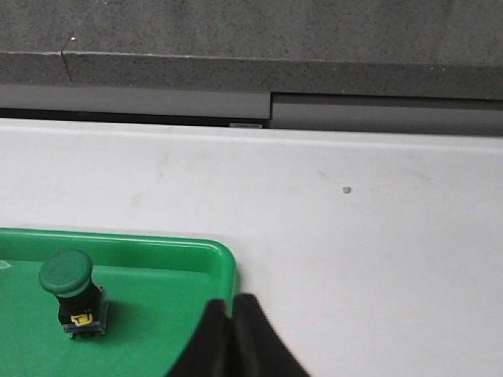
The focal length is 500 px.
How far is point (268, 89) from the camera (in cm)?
53.9
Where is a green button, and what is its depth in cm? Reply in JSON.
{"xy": [65, 273], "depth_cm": 36.5}
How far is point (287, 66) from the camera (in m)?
0.515
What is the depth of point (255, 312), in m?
0.103
